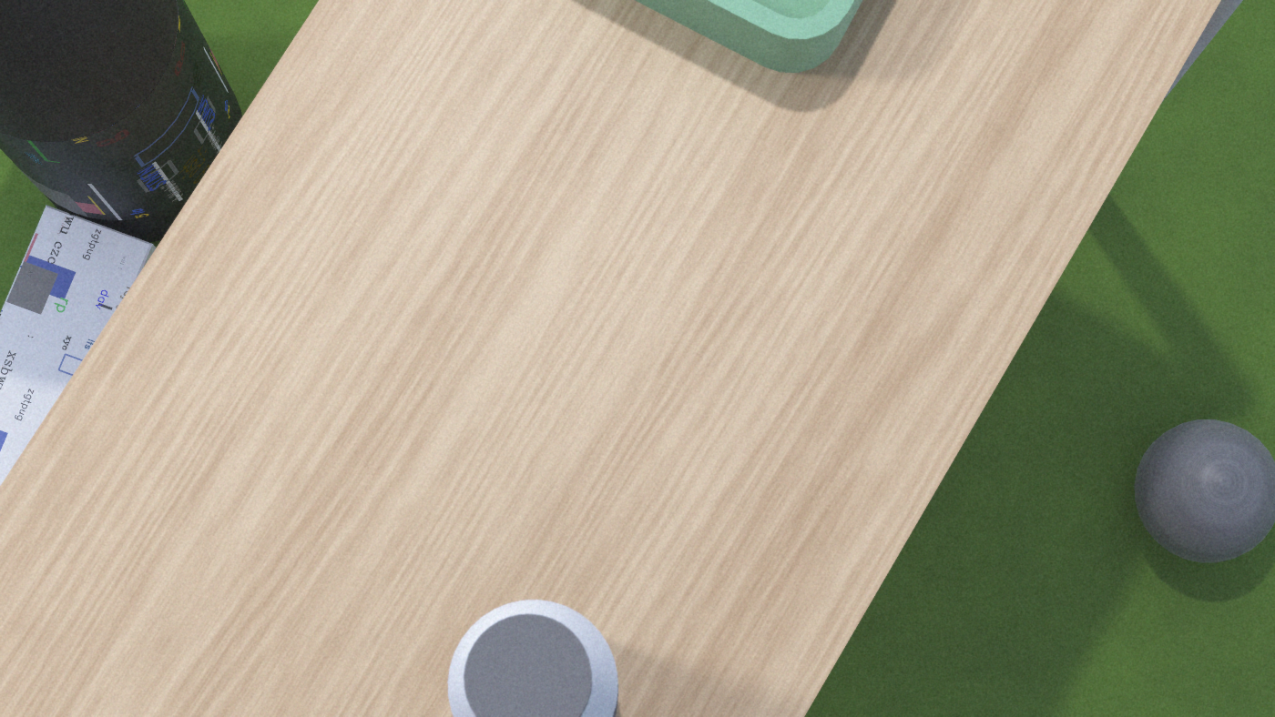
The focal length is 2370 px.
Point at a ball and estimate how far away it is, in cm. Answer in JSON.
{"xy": [1207, 490], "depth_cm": 90.9}
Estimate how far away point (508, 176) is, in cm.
70.1
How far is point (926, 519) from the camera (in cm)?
96.2
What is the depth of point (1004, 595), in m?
0.957
